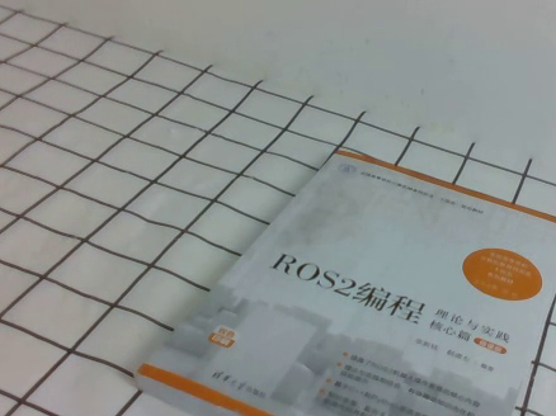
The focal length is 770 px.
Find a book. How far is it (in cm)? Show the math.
Location: (382, 340)
Edge pixels: (243, 254), (522, 382)
Size in the image = √((522 − 243)² + (382 − 254)²) = 307 px
Actual size ≈ 18.8 cm
Depth = focal length × actual size ÷ size in the image = 770 × 18.8 ÷ 307 = 47.2 cm
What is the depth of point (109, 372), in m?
0.42
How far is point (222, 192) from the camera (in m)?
0.56
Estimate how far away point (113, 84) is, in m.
0.65
